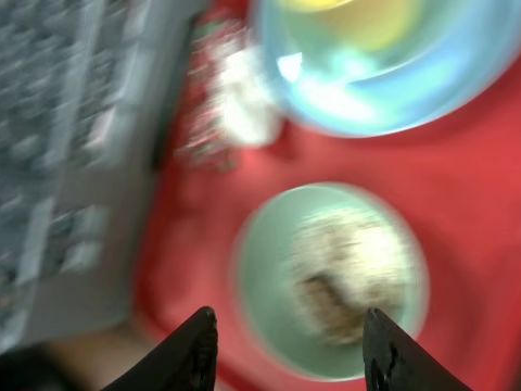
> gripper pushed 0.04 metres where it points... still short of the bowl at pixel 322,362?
Yes.
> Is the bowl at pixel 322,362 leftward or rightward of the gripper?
right
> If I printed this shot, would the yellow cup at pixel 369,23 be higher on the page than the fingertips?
Yes.
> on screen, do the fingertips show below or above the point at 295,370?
Above.
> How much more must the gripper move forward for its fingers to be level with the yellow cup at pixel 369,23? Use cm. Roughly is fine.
13
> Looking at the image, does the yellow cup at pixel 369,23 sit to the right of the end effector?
Yes.
